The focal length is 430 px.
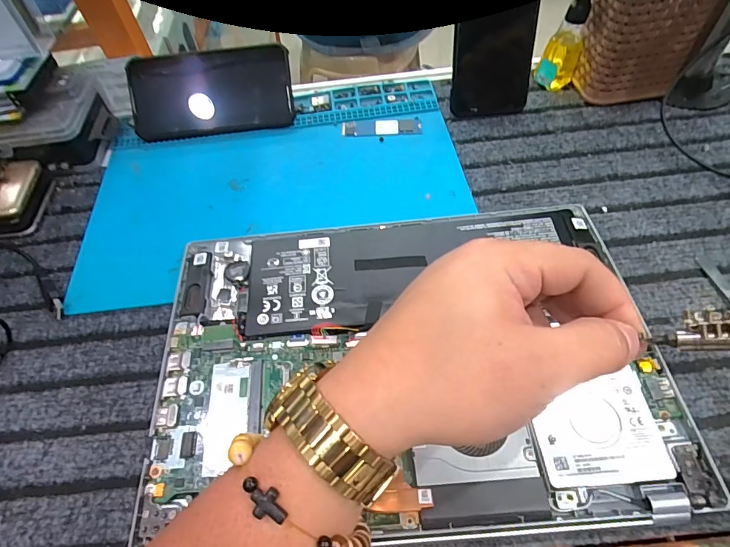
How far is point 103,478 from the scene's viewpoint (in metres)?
0.271

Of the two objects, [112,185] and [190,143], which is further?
[190,143]

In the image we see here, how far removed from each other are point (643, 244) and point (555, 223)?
0.250ft

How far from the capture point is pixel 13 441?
28.6 cm

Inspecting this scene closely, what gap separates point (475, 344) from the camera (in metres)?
0.164

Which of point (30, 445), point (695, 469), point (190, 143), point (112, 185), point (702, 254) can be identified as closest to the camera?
point (695, 469)

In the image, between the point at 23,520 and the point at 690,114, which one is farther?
the point at 690,114

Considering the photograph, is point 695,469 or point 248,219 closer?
point 695,469

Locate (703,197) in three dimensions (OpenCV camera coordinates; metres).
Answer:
(0.285, -0.064, 0.372)

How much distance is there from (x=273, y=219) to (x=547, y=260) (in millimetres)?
250

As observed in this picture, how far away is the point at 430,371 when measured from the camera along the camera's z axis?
16.3 centimetres

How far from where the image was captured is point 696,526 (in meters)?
0.244

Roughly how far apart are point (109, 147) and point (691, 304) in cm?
53.2

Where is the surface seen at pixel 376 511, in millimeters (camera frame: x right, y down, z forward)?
(6, 133, 241)

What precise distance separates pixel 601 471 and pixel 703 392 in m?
0.098

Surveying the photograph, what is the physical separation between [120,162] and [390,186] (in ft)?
0.898

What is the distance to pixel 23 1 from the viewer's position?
14.11 inches

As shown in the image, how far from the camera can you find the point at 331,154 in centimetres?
42.1

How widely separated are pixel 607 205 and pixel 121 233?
418 millimetres

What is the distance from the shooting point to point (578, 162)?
0.401m

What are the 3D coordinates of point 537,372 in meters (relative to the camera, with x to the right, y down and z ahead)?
(0.063, 0.037, 0.161)

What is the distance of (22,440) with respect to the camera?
0.286m

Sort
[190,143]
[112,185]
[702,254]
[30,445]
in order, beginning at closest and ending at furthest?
[30,445] < [702,254] < [112,185] < [190,143]
